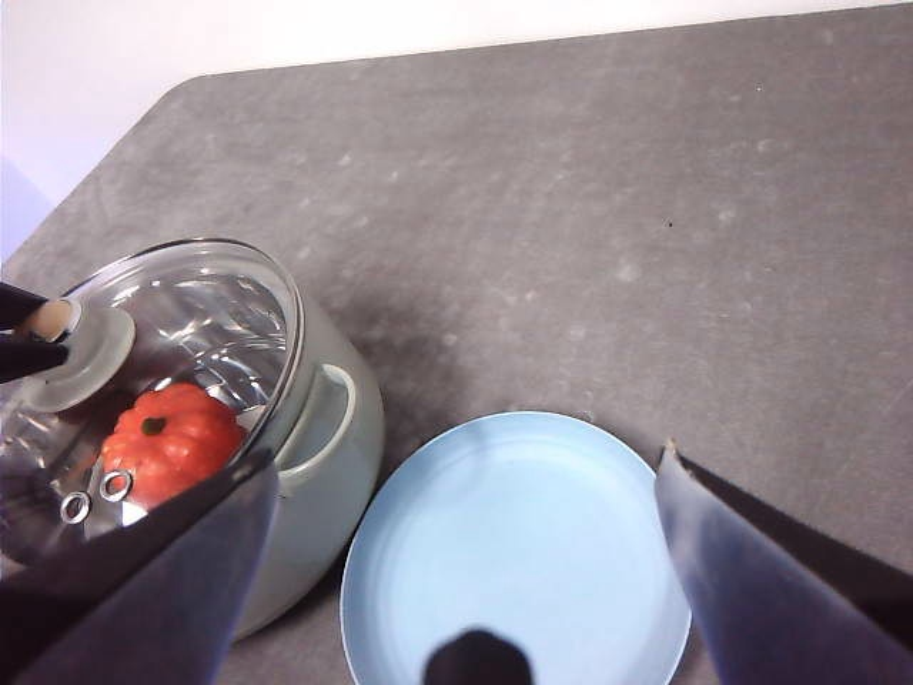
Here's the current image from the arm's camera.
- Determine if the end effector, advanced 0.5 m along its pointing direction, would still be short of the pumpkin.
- No.
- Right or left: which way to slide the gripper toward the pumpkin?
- Left.
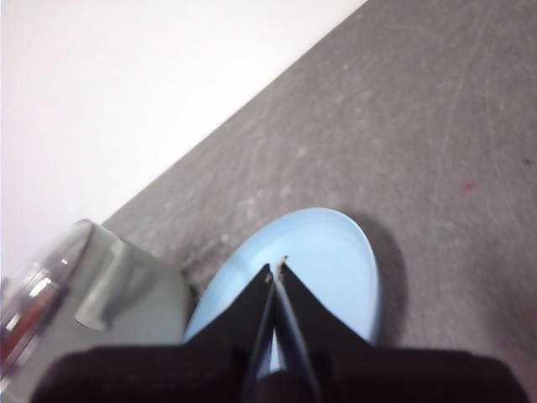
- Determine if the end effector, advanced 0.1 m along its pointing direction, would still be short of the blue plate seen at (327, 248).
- Yes.
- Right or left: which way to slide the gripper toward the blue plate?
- Right.
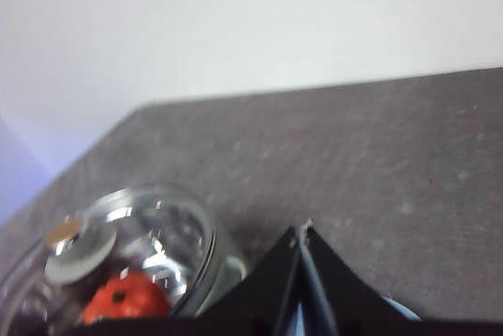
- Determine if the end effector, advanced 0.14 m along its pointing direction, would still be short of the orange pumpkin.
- Yes.
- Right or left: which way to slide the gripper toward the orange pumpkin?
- Left.
